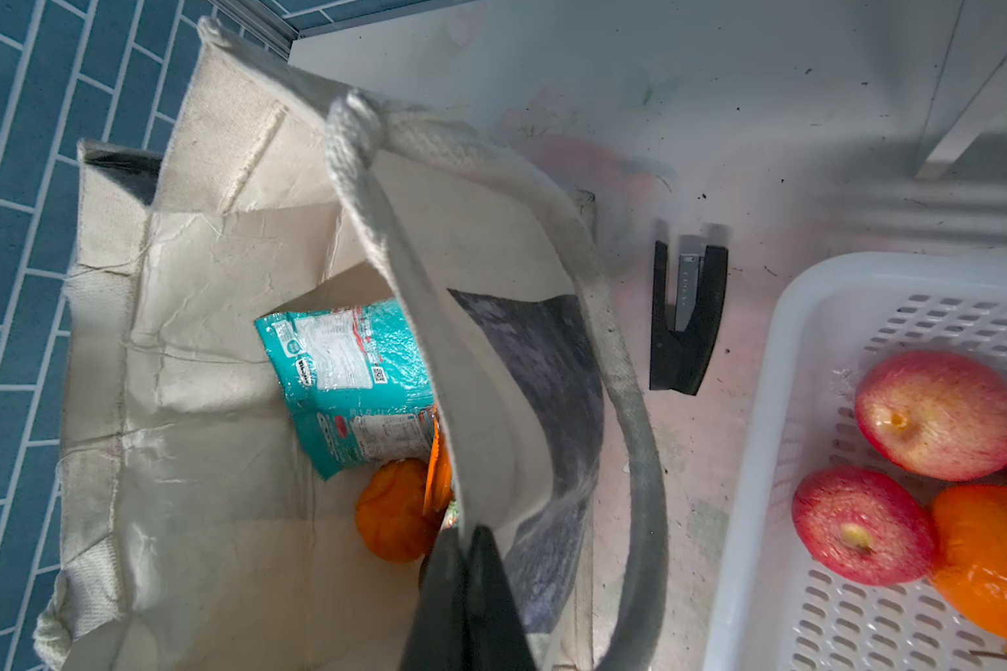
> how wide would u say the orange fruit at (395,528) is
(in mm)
50 mm
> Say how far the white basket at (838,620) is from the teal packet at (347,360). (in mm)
334 mm
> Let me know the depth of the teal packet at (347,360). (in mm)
291 mm
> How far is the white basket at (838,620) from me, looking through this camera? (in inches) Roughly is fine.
10 in
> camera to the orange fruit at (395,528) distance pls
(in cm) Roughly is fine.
30 cm
